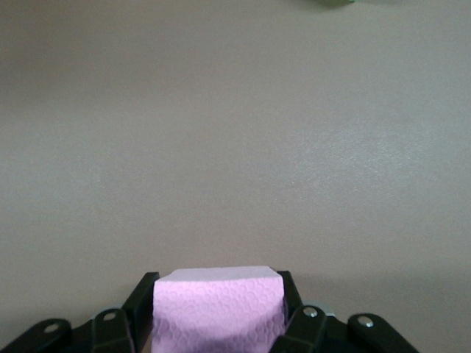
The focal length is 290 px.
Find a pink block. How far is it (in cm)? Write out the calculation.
Location: (211, 310)
Edge pixels: (154, 309), (282, 309)
Span in pixels = 282 - 154 = 128 px
Actual span ≈ 5.8 cm
Depth = focal length · actual span / span in pixels = 290 · 5.8 / 128 = 13.1 cm
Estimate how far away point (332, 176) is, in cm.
20.1
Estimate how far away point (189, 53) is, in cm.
22.1
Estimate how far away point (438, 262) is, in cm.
18.9
